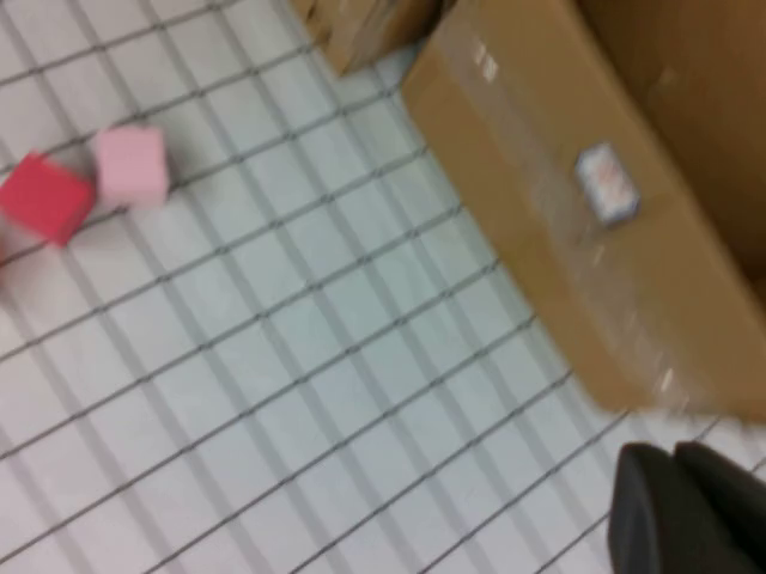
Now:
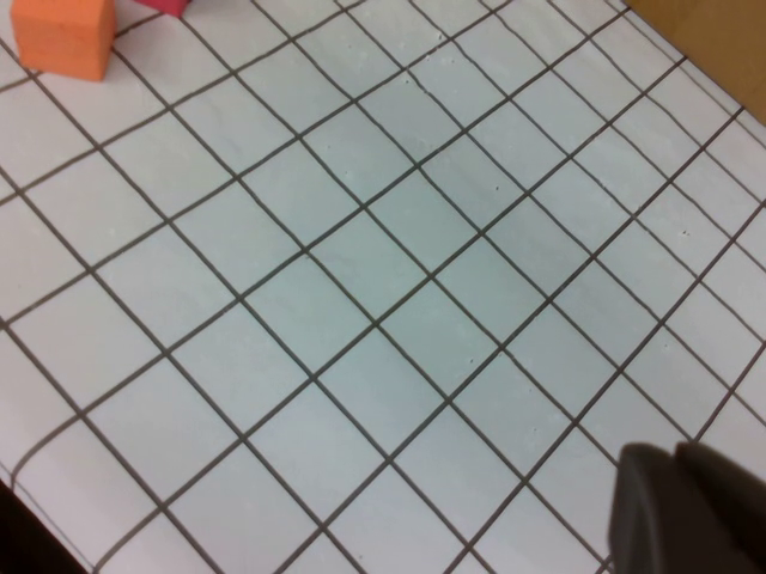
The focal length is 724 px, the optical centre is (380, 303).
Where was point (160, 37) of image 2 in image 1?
[40, 270]
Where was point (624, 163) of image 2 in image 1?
[435, 423]
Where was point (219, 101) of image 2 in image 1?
[80, 338]
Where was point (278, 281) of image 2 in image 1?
[88, 517]
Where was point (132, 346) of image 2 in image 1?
out of view
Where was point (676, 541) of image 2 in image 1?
on the gripper
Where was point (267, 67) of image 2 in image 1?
[133, 306]
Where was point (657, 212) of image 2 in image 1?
[448, 473]
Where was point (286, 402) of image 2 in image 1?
out of view
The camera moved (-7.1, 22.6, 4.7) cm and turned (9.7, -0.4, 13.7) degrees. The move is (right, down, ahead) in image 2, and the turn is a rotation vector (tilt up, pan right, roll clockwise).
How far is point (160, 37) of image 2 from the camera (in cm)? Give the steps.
In image 1: (40, 270)
Lens distortion: small
Without the rotation = (40, 270) rotated by (-9.7, 0.4, -13.7) degrees = (57, 474)
Shift in y = 474 − 37 = 437 px
Pixels from centre = 474 − 303 = 171 px
Depth = (focal length × move down − pixels from centre × move ahead) / shift = (724 × 22.6 − 171 × 4.7) / 437 = (16362.4 − 803.7) / 437 = 15558.7 / 437 = 35.6 cm
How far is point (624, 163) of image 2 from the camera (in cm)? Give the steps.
In image 1: (435, 423)
Lens distortion: small
Without the rotation = (435, 423) rotated by (-9.7, 0.4, -13.7) degrees = (486, 535)
Shift in y = 535 − 163 = 372 px
Pixels from centre = 535 − 303 = 232 px
Depth = (focal length × move down − pixels from centre × move ahead) / shift = (724 × 22.6 − 232 × 4.7) / 372 = (16362.4 − 1090.4) / 372 = 15272 / 372 = 41.1 cm
